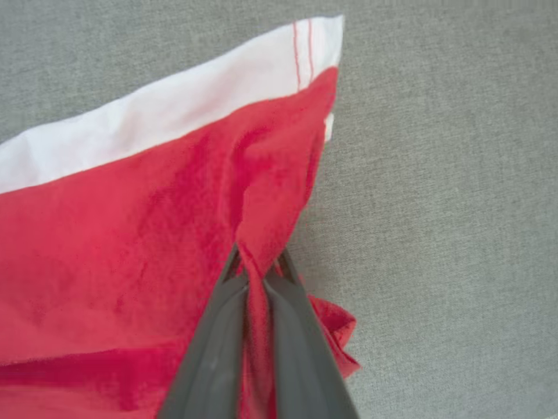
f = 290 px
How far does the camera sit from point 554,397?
~158 millimeters.
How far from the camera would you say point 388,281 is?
~150 millimeters.
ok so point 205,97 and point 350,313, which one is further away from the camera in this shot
Point 350,313.
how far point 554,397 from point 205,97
~249 millimeters.
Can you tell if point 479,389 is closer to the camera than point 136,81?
No.
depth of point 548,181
~153 millimeters.
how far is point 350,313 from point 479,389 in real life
~87 millimeters.
